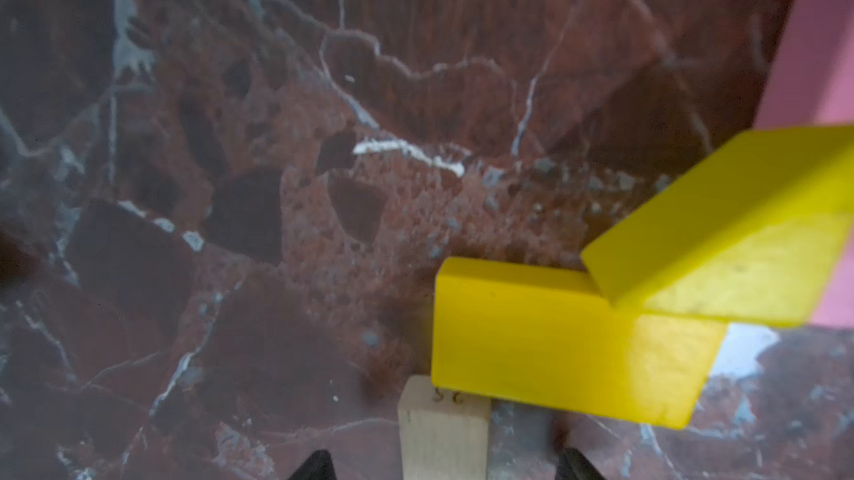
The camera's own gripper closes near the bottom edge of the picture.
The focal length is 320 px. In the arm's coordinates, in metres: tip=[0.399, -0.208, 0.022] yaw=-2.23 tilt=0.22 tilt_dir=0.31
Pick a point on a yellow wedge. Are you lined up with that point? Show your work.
Yellow wedge: pixel (732, 223)
Where the gripper would land: (446, 466)
Offset right in the image: about 0.045 m
Offset up in the image: about 0.071 m
Image right, in the arm's axes = (cos(yaw), sin(yaw)) = (cos(-2.23), sin(-2.23)) = (-0.612, -0.790)
Image up, in the arm's axes = (-sin(yaw), cos(yaw)) = (0.790, -0.612)
Move = offset right * image right + offset up * image up = 0.045 * (-0.612, -0.790) + 0.071 * (0.790, -0.612) = (0.029, -0.079) m
Goal = tip + move = (0.399, -0.208) + (0.029, -0.079) = (0.428, -0.287) m
Length of the move = sqrt(0.029^2 + (-0.079)^2) = 0.084 m
Lined up (within 0.02 m)? 0.084 >= 0.02, so no
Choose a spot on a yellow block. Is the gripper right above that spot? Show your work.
Yellow block: pixel (559, 347)
Where the gripper would land: (446, 466)
Offset right in the image: about 0.026 m
Offset up in the image: about 0.043 m
Image right, in the arm's axes = (cos(yaw), sin(yaw)) = (cos(-2.23), sin(-2.23)) = (-0.612, -0.790)
Image up, in the arm's axes = (-sin(yaw), cos(yaw)) = (0.790, -0.612)
Move = offset right * image right + offset up * image up = 0.026 * (-0.612, -0.790) + 0.043 * (0.790, -0.612) = (0.018, -0.047) m
Goal = tip + move = (0.399, -0.208) + (0.018, -0.047) = (0.417, -0.255) m
Length of the move = sqrt(0.018^2 + (-0.047)^2) = 0.050 m
Lined up (within 0.02 m)? 0.050 >= 0.02, so no
